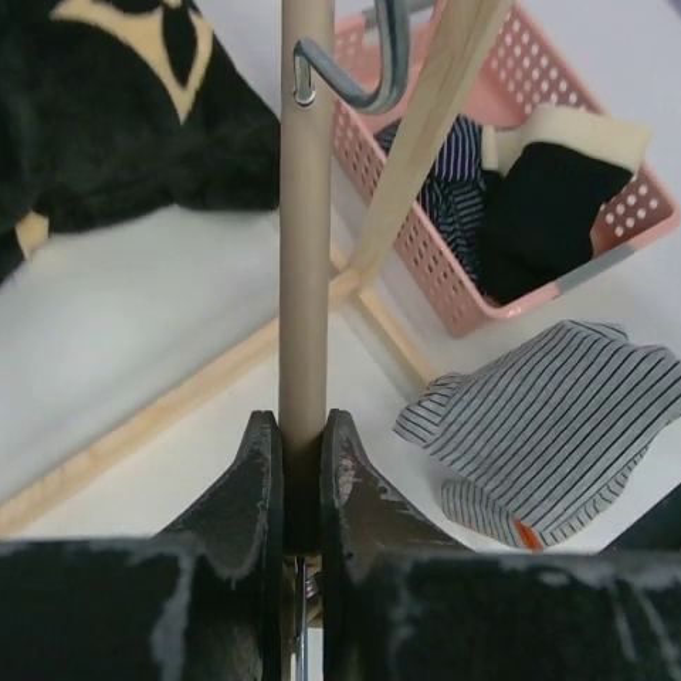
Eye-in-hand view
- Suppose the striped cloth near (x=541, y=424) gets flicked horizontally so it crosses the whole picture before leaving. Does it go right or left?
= left
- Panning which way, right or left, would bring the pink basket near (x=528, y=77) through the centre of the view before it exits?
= right
